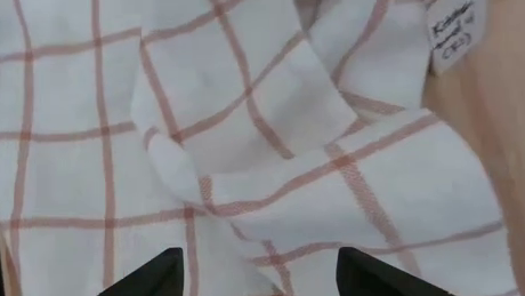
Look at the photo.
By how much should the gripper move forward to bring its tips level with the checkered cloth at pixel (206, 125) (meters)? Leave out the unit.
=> 0.147
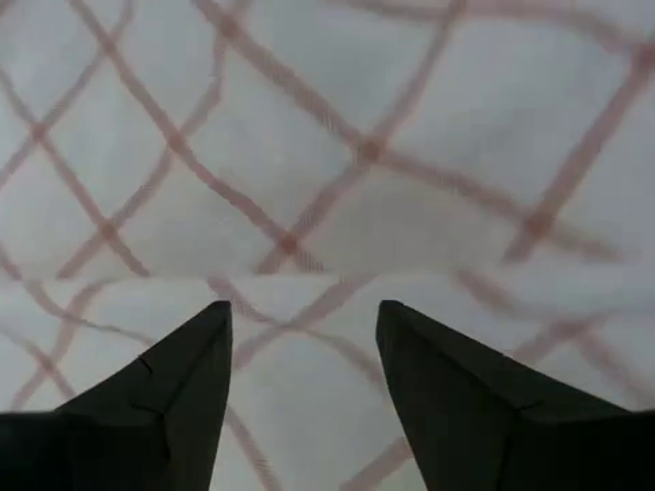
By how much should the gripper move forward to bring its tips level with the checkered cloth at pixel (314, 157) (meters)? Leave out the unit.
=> 0.074
